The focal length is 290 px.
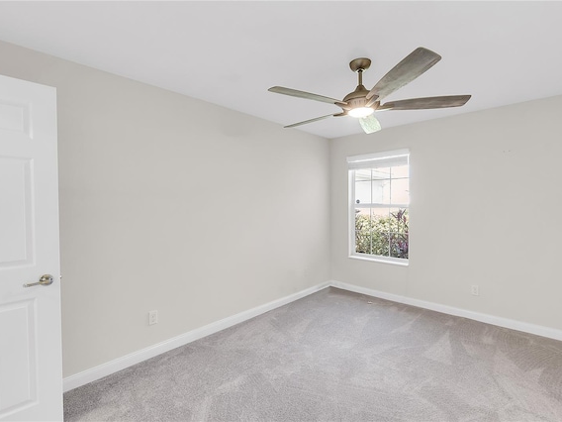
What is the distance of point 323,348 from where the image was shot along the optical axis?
2.74 meters

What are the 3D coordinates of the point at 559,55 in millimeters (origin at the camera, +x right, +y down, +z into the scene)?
(2005, -1114, 2043)

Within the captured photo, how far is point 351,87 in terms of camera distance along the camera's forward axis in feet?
8.57

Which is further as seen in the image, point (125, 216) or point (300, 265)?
point (300, 265)

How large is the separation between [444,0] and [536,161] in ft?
7.69

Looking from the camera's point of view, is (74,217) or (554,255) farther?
(554,255)

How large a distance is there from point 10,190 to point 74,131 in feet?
2.36

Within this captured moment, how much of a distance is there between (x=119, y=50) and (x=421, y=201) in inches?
139

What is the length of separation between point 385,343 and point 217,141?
2663mm

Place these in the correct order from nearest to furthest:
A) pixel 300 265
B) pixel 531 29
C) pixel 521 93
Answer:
pixel 531 29 → pixel 521 93 → pixel 300 265

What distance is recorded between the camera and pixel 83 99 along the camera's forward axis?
7.32 feet

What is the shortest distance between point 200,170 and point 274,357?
191 cm

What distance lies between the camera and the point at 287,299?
3954 mm

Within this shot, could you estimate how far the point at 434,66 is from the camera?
2.19m

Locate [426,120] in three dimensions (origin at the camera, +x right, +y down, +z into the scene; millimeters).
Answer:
(1838, -1139, 3607)

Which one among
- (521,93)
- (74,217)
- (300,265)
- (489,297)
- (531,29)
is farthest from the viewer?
(300,265)

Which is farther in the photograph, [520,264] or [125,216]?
[520,264]

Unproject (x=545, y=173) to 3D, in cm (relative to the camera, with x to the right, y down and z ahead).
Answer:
(267, -37, 287)

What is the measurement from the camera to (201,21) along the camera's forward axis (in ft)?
5.53

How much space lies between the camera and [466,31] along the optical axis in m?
1.75

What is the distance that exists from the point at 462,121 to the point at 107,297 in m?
4.06

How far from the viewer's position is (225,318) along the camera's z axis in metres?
3.19

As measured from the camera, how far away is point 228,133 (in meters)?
3.19
